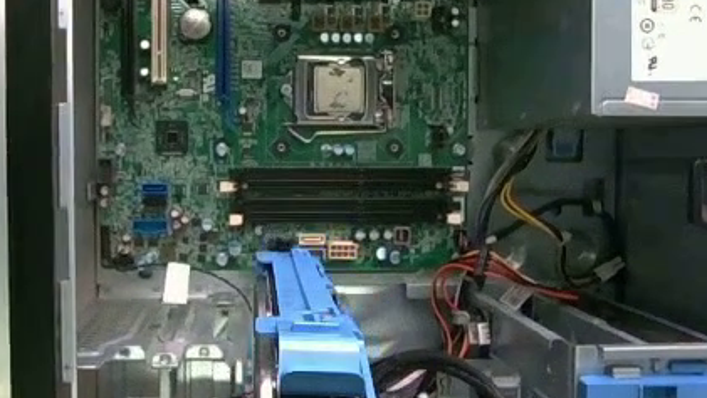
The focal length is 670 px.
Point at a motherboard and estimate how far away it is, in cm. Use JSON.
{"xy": [286, 69], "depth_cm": 43.1}
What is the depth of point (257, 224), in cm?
43.0
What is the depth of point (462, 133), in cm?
43.7
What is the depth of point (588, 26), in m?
0.302
